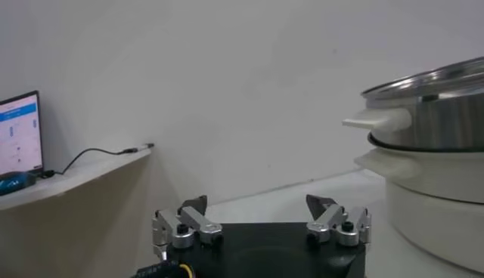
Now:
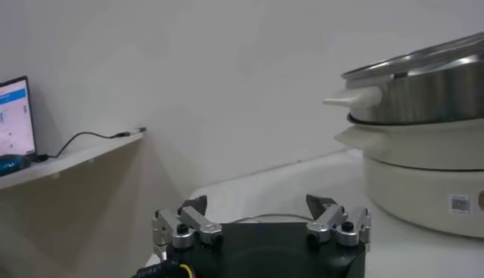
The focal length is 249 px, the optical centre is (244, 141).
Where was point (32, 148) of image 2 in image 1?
[39, 163]
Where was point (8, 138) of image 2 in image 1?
[17, 153]
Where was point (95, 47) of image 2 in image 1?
[106, 62]
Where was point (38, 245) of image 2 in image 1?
[40, 263]
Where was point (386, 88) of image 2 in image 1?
[414, 111]
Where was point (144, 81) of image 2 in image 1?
[154, 96]
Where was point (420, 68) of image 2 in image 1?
[454, 90]
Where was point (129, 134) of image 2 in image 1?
[137, 150]
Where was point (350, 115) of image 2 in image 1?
[371, 135]
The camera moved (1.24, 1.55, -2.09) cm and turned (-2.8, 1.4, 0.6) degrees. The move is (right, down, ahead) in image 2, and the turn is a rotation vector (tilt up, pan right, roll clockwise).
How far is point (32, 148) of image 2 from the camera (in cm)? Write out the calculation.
In image 1: (39, 163)
Lens distortion: small
With the camera's turn undone = (39, 163) rotated by (2.8, -1.4, -0.6) degrees = (29, 153)
Shift in y = 153 - 148 = 5 px, too small to triangulate
Depth by eye ≈ 71.7 cm
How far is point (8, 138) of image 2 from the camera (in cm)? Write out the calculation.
In image 1: (17, 153)
Lens distortion: small
With the camera's turn undone = (17, 153) rotated by (2.8, -1.4, -0.6) degrees = (6, 143)
Shift in y = 143 - 138 = 5 px, too small to triangulate
Depth by eye ≈ 72.9 cm
